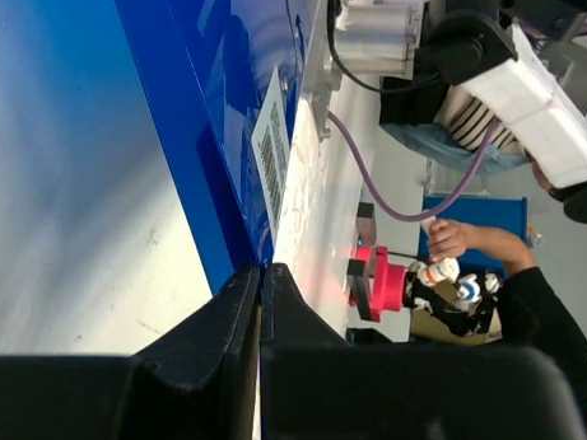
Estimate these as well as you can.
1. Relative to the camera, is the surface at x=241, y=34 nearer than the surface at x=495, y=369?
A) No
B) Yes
A
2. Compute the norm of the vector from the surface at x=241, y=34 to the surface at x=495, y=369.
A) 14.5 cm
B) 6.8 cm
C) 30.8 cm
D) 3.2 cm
A
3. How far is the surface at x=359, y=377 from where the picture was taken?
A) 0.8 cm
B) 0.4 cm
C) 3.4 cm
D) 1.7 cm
C
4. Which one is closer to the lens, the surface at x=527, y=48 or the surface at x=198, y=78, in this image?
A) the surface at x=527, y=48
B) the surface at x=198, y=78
B
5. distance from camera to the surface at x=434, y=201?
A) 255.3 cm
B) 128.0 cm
A
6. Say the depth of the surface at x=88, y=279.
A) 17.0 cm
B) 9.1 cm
A
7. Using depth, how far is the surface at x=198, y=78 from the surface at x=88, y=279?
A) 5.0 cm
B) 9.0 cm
B
